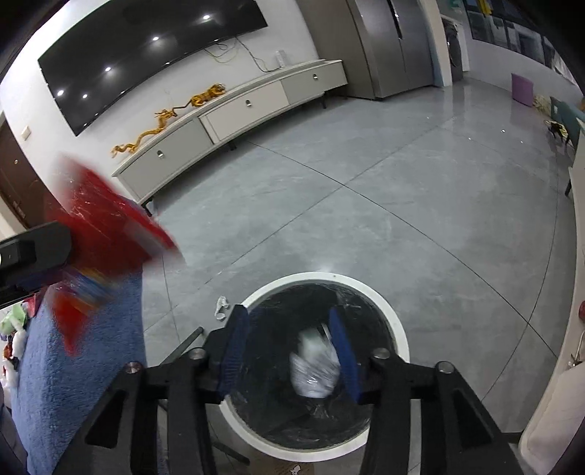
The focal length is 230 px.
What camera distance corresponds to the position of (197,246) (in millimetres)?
893

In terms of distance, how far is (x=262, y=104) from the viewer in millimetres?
1248

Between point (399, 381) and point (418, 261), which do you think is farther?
point (418, 261)

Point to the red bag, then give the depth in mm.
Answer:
[106, 227], 73 mm

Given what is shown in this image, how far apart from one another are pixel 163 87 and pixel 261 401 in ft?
5.715

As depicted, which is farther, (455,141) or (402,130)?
(402,130)

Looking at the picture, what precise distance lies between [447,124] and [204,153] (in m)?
1.540

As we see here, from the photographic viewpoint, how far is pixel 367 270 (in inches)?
23.08

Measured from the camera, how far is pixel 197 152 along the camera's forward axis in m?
1.232

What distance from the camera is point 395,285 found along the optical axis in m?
0.530

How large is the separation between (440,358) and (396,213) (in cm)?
46.6

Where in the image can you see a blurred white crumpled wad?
(314, 369)

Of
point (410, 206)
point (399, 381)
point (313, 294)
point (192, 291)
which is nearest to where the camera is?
point (399, 381)

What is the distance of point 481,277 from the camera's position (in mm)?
441

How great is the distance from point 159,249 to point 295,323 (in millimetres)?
308

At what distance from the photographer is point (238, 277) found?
71.5 cm

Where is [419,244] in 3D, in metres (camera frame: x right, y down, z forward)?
(0.378, -0.026, 0.572)

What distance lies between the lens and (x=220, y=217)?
3.156ft

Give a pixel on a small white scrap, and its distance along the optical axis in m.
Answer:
[221,309], 0.654 m

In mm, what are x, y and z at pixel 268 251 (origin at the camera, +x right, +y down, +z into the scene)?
(-69, -8, 744)
